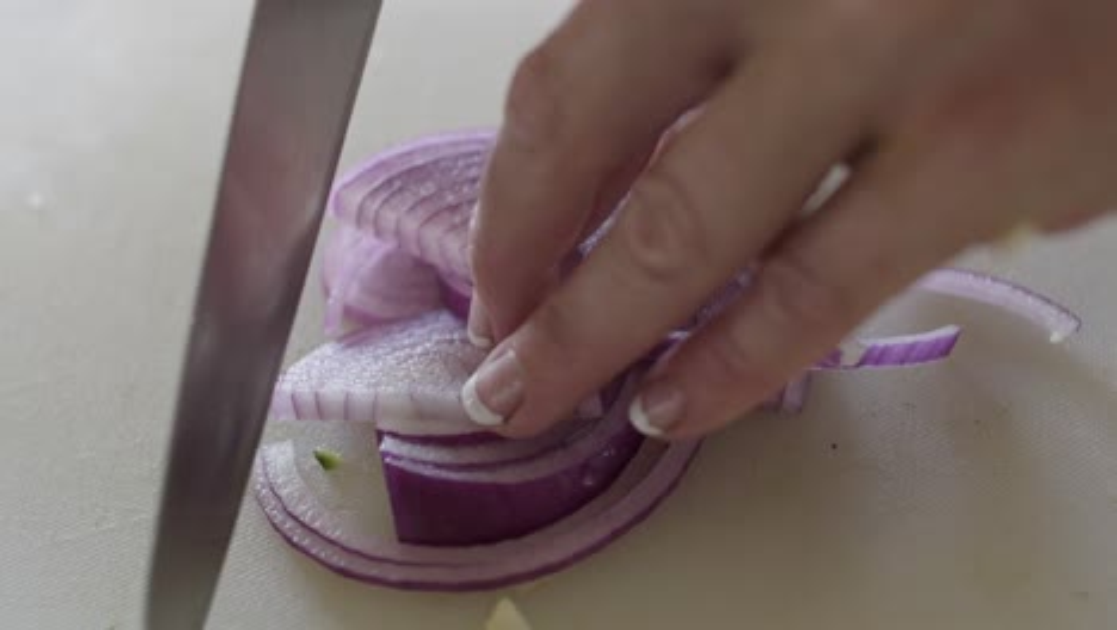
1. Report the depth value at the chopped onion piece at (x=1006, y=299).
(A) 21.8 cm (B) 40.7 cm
B
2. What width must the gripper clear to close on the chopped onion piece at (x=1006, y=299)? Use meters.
0.005 m
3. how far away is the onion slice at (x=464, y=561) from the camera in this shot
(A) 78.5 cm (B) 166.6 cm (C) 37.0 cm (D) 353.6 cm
C
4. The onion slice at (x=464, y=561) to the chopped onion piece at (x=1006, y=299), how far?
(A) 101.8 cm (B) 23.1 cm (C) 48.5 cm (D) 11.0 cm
D
